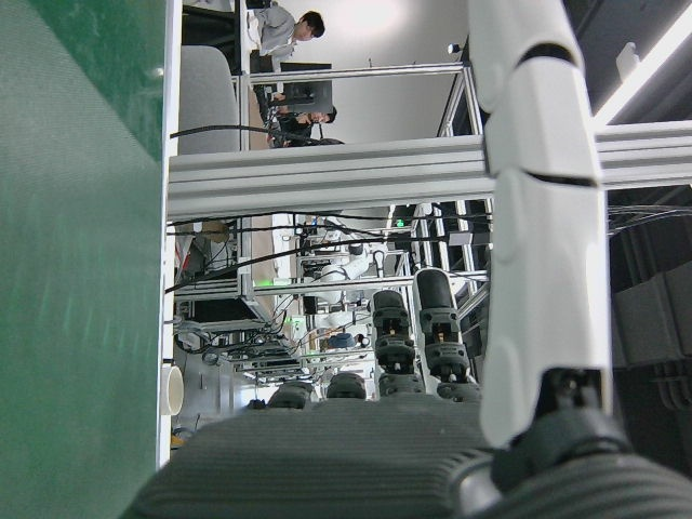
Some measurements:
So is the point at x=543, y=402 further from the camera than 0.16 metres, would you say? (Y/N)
N
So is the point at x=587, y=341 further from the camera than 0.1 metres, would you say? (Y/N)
N
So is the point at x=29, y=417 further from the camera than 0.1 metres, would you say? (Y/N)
Y
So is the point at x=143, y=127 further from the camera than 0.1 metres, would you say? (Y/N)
Y
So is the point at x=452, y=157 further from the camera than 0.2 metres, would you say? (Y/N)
Y
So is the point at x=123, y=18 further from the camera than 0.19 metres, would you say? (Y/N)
Y
